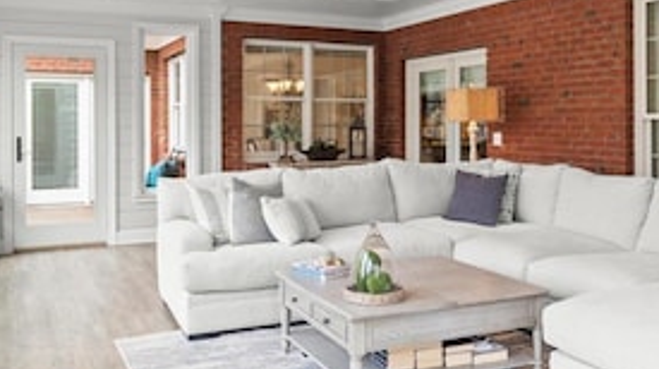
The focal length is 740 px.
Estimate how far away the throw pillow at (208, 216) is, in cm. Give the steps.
Edge pixels: (198, 182), (219, 243)
Physical span ≈ 42.0 cm
Span in the image = sqrt((219 - 198)^2 + (243 - 182)^2) = 65 px
Distance from the camera = focal length * physical span / span in the image = 740 * 42.0 / 65 = 478.2 cm
